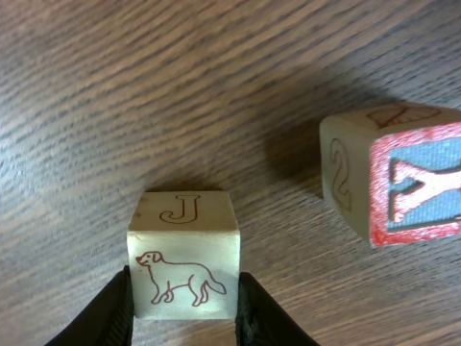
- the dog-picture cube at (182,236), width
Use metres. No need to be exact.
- Roughly 0.03 m
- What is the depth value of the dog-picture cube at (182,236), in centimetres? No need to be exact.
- Roughly 8 cm
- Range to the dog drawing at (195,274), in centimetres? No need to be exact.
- Roughly 9 cm
